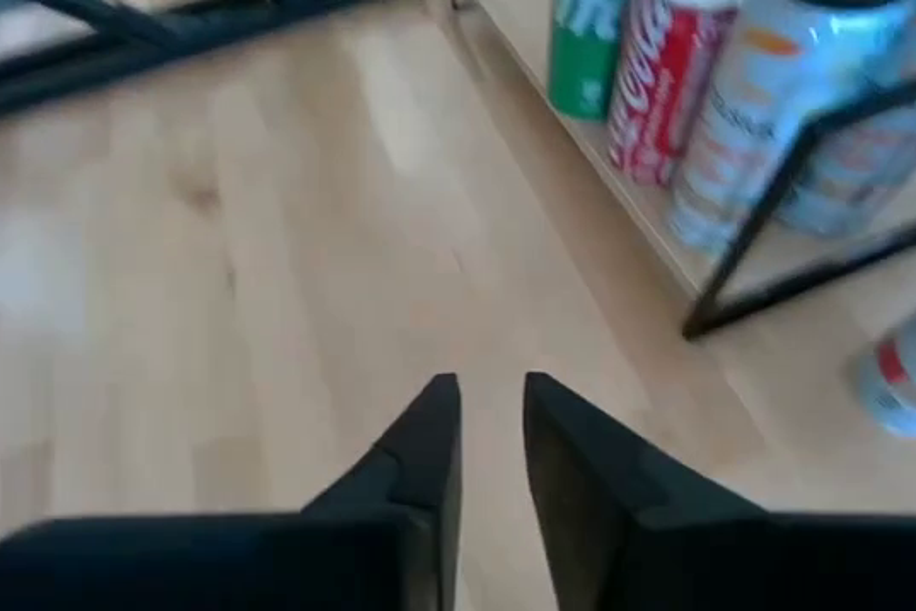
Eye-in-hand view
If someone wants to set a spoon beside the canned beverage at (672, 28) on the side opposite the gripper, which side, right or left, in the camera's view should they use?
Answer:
right
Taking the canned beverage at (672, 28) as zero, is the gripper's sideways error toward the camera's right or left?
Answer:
left
